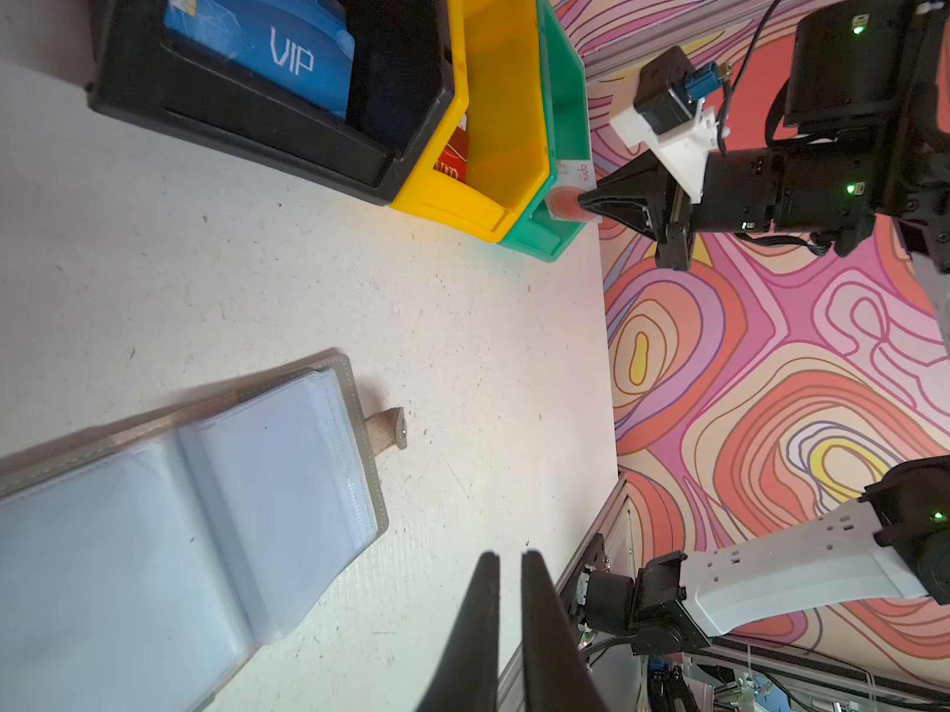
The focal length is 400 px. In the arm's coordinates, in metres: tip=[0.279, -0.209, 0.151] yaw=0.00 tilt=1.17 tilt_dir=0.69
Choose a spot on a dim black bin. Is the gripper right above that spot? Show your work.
Dim black bin: at (164, 85)
Going straight down, the gripper lands at: (211, 519)
Gap right in the image ≈ -0.042 m
Gap up in the image ≈ 0.135 m
Image right, in the arm's axes = (cos(yaw), sin(yaw)) = (cos(0.00), sin(0.00)) = (1.000, 0.000)
Image up, in the arm's axes = (-sin(yaw), cos(yaw)) = (0.000, 1.000)
Move = gap right · image right + gap up · image up = -0.042 · (1.000, 0.000) + 0.135 · (0.000, 1.000) = (-0.042, 0.135) m
Goal = tip + move = (0.279, -0.209) + (-0.042, 0.135) = (0.237, -0.074) m
Length of the move = √((-0.042)² + 0.135²) = 0.141 m
Lined up (within 0.02 m)? 0.141 ≥ 0.02, so no
